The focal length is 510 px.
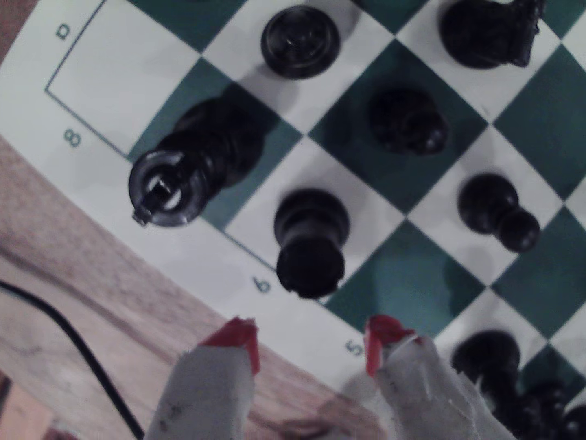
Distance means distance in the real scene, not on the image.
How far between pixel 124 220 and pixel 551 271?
138 mm

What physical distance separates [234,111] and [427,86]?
5.3cm

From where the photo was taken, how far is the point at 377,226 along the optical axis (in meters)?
0.145

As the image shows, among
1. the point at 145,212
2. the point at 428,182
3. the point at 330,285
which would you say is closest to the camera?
the point at 145,212

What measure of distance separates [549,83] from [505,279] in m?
0.065

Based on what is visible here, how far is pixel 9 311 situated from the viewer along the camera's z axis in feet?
0.523

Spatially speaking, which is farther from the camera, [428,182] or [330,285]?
[428,182]

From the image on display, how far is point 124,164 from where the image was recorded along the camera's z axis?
14.1cm

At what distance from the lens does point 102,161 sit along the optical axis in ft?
0.461

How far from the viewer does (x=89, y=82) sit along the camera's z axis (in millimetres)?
133

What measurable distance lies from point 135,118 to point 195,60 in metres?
0.024

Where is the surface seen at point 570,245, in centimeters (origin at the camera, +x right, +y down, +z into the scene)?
(9.1, 0.8, 14.5)

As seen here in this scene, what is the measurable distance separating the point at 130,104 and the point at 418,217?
0.091 meters

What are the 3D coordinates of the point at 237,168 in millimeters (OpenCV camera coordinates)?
(-14, -13, 129)

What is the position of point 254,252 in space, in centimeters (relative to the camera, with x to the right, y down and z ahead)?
(-1.1, 1.0, 14.8)

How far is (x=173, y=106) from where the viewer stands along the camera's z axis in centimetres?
13.6

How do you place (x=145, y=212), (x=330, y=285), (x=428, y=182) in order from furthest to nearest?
(x=428, y=182) → (x=330, y=285) → (x=145, y=212)

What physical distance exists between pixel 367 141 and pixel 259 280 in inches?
2.06

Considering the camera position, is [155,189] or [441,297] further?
[441,297]

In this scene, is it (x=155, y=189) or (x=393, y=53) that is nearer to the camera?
(x=155, y=189)

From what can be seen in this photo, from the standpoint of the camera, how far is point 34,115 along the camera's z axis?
13.6 cm

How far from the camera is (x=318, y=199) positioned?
138 millimetres

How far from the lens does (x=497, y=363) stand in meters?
0.148
